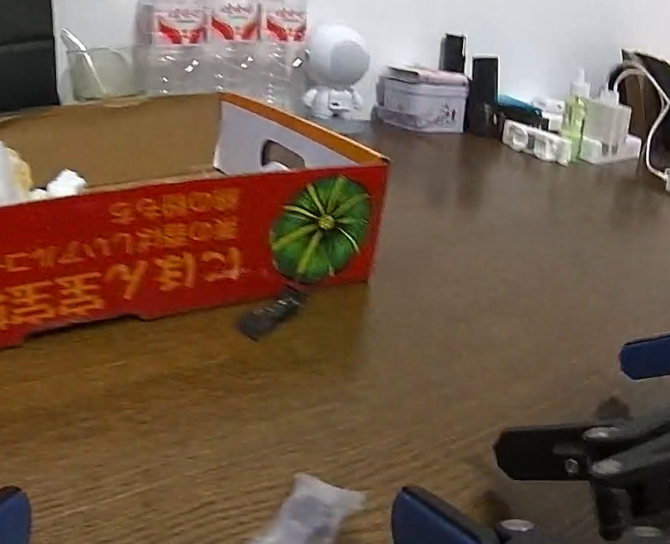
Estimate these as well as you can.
The estimated depth of the spot at pixel 300,469 from the camera is 7.8 inches.
The estimated depth of the spot at pixel 571,310 from the camera is 13.4 inches.
The estimated depth of the spot at pixel 92,255 from the camera is 9.4 inches.
The estimated depth of the spot at pixel 84,469 from the camera is 7.2 inches.
The estimated depth of the spot at pixel 497,398 from the camera is 9.9 inches.
